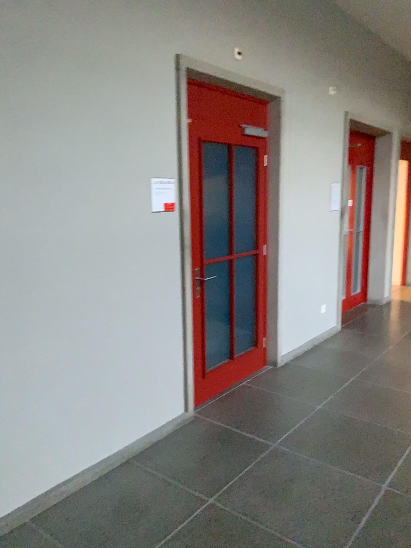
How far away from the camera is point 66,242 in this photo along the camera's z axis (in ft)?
7.82

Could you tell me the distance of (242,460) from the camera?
9.14 feet

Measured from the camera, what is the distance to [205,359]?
4.30 metres

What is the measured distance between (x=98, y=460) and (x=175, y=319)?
3.31 ft

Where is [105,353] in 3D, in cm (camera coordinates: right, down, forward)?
(-58, 50, 265)

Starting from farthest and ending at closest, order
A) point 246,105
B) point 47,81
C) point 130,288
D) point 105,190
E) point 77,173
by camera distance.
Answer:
point 246,105, point 130,288, point 105,190, point 77,173, point 47,81

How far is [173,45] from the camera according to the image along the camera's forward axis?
9.48 ft

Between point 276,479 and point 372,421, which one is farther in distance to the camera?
point 372,421

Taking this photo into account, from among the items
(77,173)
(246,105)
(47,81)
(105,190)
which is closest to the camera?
(47,81)

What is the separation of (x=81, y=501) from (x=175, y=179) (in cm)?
197

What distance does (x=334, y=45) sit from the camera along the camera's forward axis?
4949 millimetres

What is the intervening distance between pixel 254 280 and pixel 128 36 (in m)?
2.35

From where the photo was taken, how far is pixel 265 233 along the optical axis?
405cm

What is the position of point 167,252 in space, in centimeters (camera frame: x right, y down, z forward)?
(-25, -10, 303)

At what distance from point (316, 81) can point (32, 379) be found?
155 inches

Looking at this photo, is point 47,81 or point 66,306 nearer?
point 47,81

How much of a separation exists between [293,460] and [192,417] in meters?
0.83

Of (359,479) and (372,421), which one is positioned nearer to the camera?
(359,479)

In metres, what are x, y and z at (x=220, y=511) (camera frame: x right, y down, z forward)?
(0.08, 1.25, 2.33)

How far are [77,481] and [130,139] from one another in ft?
6.46

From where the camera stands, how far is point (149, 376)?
9.83ft

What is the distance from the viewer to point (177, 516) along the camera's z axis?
230 cm

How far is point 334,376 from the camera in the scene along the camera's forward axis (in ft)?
13.3
